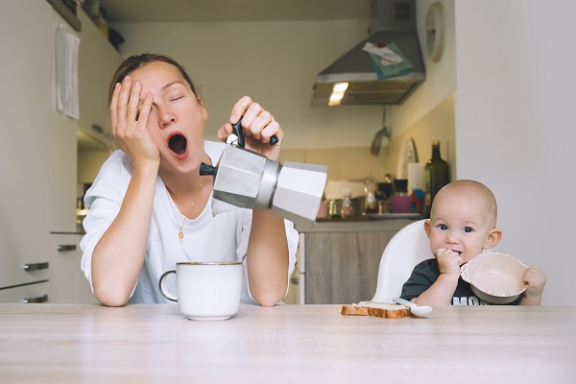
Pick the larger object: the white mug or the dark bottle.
The dark bottle
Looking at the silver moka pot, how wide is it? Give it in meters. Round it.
0.1 metres
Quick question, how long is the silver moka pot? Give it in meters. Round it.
0.2 metres
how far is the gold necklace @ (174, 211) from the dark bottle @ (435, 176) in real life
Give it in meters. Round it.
1.7 metres
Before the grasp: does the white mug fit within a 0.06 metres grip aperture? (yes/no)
No
